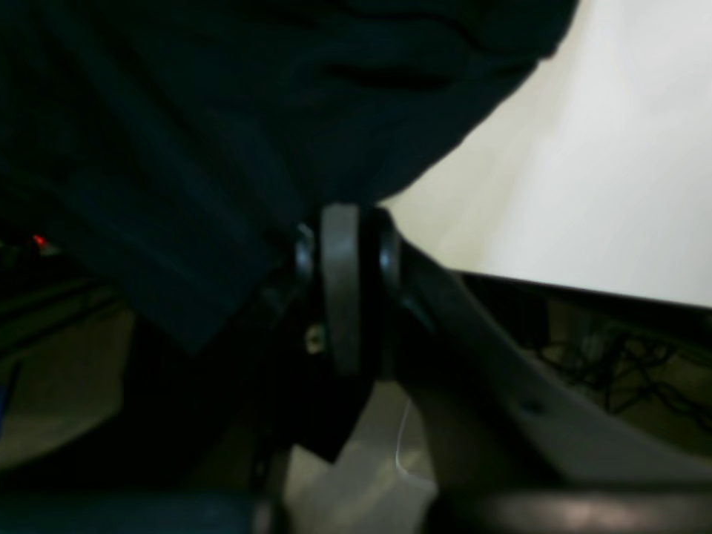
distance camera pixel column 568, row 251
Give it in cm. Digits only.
20.4
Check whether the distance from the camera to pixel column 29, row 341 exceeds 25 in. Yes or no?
No.
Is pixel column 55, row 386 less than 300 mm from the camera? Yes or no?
No.
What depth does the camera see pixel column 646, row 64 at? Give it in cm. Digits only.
19.6
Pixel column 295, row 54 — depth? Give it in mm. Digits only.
155
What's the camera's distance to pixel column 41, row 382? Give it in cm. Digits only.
84.1
